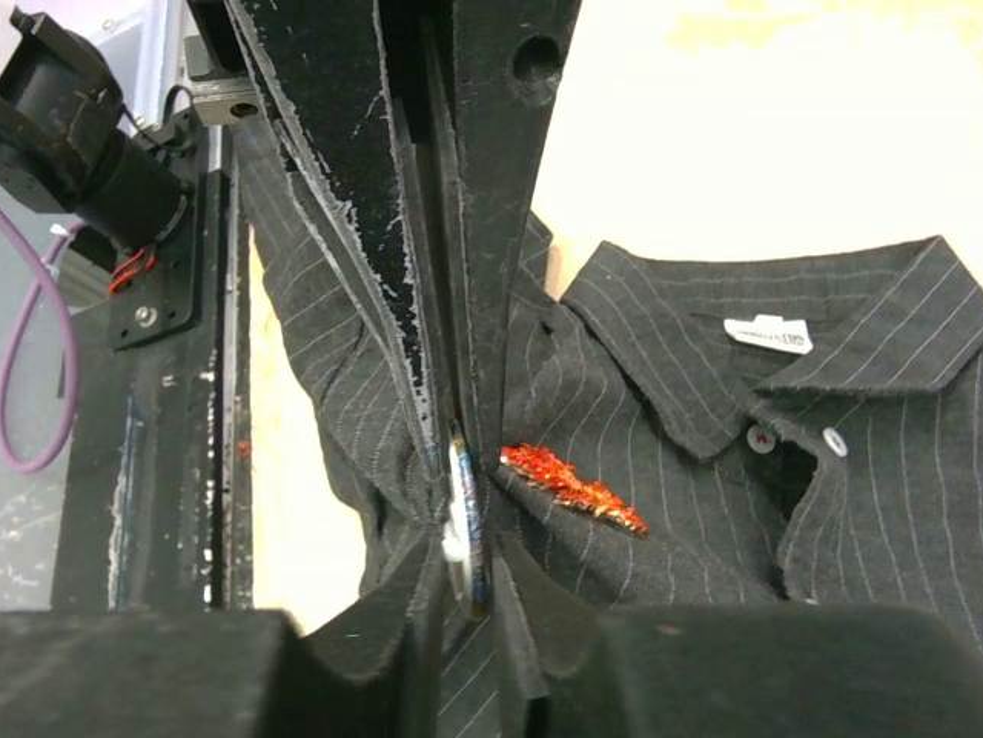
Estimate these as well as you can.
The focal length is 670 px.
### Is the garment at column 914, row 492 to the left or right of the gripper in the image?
right

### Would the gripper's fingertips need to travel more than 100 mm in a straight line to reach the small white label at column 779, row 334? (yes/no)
yes

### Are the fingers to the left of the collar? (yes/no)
yes

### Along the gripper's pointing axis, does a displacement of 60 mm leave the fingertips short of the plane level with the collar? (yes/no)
yes

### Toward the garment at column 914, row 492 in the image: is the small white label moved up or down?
down

